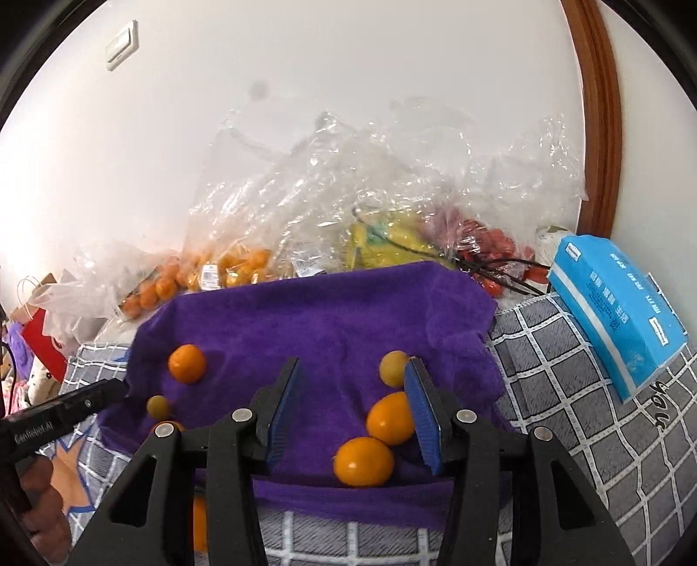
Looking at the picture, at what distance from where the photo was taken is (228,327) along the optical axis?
28.3 cm

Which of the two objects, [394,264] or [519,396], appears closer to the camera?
[519,396]

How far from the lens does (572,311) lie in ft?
0.626

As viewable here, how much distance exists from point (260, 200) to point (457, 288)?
269 mm

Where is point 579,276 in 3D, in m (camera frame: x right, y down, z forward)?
(0.201, -0.018, 0.176)

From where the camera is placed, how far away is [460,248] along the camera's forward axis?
0.887 feet

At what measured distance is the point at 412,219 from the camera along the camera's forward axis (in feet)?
0.871

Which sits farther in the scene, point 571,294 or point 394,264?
point 394,264

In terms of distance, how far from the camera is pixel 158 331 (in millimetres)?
260

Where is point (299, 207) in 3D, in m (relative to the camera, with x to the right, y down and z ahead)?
(-0.069, -0.112, 0.319)

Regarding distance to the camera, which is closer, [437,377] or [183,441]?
[183,441]

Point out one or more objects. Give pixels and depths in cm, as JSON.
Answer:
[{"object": "pale yellow fruit", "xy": [393, 368], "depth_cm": 18.5}, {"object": "white wall", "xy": [305, 87], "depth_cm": 27.6}, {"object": "oval orange fruit", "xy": [390, 418], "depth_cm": 14.9}]

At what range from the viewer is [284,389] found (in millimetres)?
89

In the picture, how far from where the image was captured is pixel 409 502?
0.105 m

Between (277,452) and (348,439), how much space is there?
0.369 ft

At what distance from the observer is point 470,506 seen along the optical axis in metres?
0.042

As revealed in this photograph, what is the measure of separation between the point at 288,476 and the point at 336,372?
3.72 inches

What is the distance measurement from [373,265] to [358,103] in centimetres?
22.6
